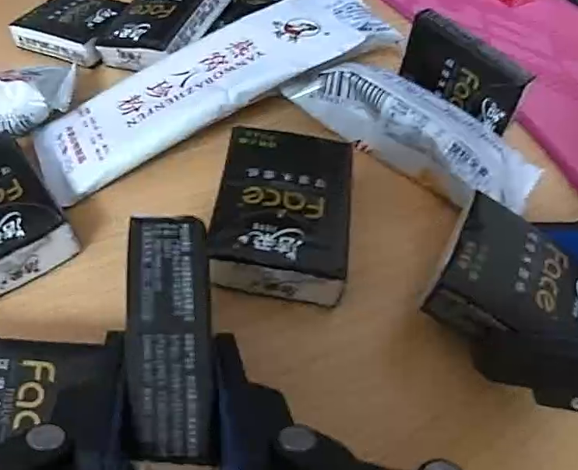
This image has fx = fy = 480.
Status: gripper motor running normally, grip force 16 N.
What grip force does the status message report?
The reported grip force is 16 N.
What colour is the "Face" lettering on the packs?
Gold
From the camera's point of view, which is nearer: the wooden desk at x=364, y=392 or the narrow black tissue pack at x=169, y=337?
The narrow black tissue pack.
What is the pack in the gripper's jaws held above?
The tabletop
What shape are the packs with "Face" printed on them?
They are rectangular boxes.
